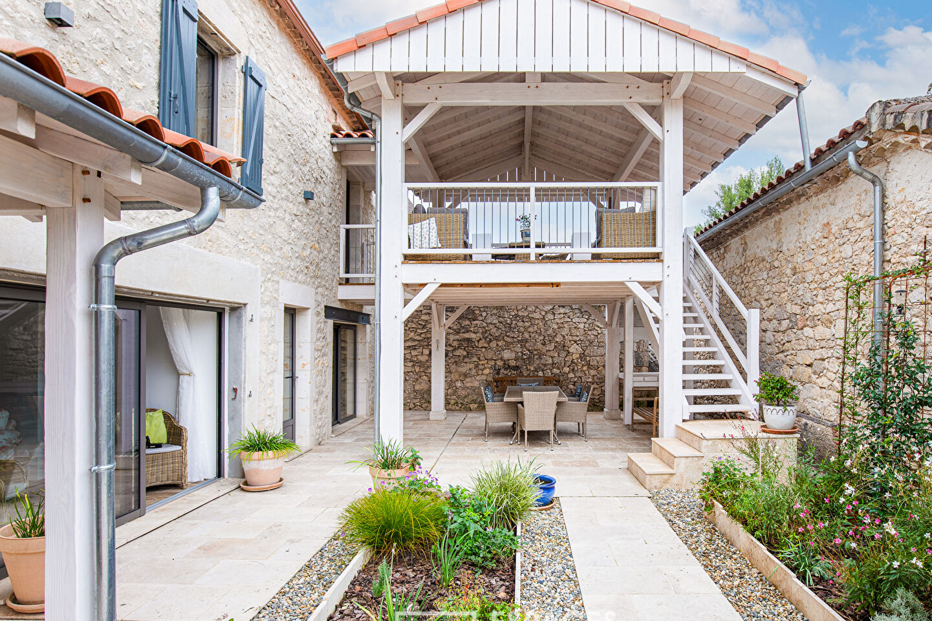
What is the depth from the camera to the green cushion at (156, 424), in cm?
524.2
